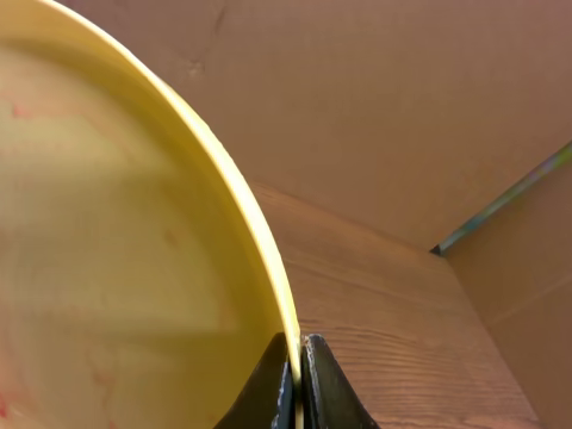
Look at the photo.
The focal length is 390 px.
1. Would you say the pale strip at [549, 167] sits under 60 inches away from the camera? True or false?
True
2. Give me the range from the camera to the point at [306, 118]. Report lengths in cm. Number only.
60.5
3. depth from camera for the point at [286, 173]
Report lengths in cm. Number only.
67.3
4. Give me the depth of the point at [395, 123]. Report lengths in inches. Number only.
25.5
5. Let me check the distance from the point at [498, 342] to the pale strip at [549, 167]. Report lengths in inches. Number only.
14.5
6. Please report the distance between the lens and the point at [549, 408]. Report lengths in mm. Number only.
658
